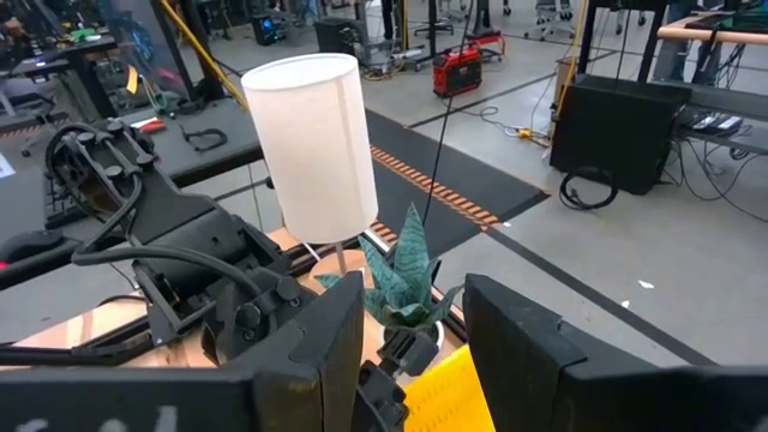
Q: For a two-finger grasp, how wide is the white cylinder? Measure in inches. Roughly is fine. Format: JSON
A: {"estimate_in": 6}
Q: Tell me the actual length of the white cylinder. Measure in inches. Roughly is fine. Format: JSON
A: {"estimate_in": 11}
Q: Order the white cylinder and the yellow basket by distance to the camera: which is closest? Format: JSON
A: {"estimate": "yellow basket"}
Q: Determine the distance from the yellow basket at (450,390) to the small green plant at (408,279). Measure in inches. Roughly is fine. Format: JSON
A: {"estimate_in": 7}
